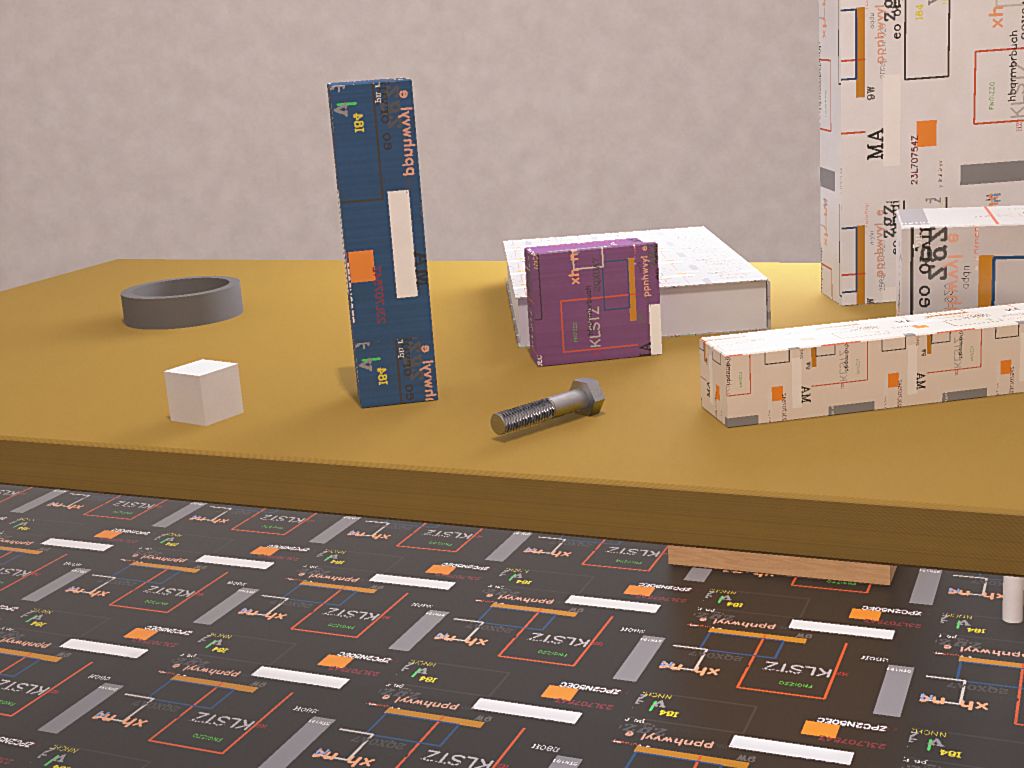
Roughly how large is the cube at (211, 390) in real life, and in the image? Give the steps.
True size ≈ 4.0 cm
Edges: (168, 397), (240, 387)
Apparent size = sqrt((240 - 168)^2 + (397 - 387)^2) = 73 px
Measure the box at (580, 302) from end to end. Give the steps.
True size ≈ 8.3 cm
Edges: (528, 307), (659, 295)
Apparent size = sqrt((659 - 528)^2 + (307 - 295)^2) = 132 px
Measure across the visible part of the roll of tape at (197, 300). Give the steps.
True size ≈ 9.0 cm
Edges: (123, 309), (241, 296)
Apparent size = sqrt((241 - 123)^2 + (309 - 296)^2) = 119 px
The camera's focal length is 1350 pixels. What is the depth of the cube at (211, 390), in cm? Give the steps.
Distance from the camera = focal length * true size / apparent size = 1350 * 4.0 / 73 = 74.0 cm
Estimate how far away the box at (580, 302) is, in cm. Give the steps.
Distance from the camera = focal length * true size / apparent size = 1350 * 8.3 / 132 = 84.9 cm
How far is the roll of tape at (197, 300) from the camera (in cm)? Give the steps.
Distance from the camera = focal length * true size / apparent size = 1350 * 9.0 / 119 = 102.1 cm
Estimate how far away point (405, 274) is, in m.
0.759
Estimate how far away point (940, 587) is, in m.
2.088
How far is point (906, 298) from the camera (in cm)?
77.8
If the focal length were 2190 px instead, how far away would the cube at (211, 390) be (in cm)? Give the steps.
Distance from the camera = focal length * true size / apparent size = 2190 * 4.0 / 73 = 120.0 cm
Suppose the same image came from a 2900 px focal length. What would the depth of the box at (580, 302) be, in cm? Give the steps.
Distance from the camera = focal length * true size / apparent size = 2900 * 8.3 / 132 = 182.3 cm
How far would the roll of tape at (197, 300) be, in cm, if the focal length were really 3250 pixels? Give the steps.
Distance from the camera = focal length * true size / apparent size = 3250 * 9.0 / 119 = 245.8 cm
